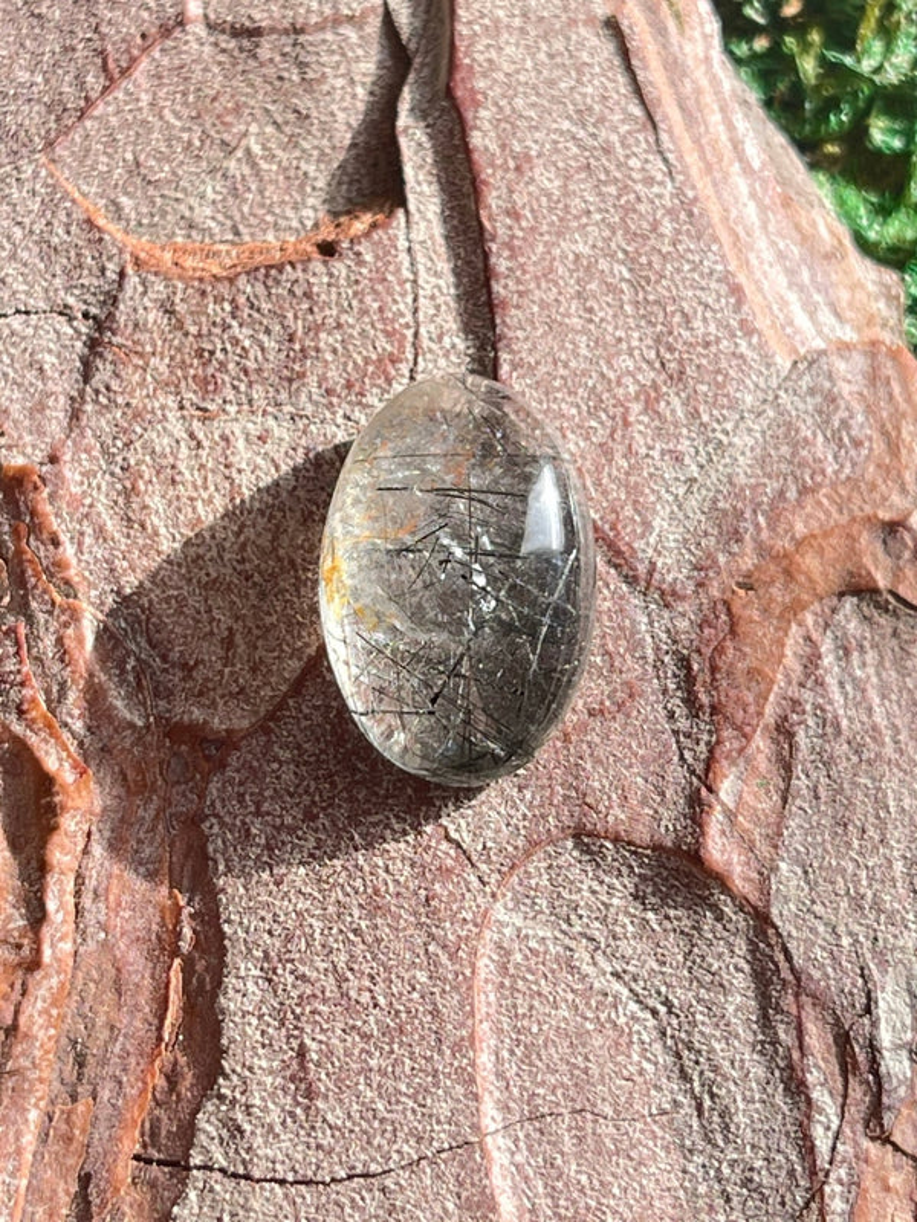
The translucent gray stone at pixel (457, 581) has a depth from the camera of 116mm.
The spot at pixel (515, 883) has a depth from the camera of 125mm.
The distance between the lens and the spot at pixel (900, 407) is 136mm.
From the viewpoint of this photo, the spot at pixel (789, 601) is 129mm away.
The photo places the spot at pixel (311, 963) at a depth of 123mm.
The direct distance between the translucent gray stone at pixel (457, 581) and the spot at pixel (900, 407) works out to 37mm.
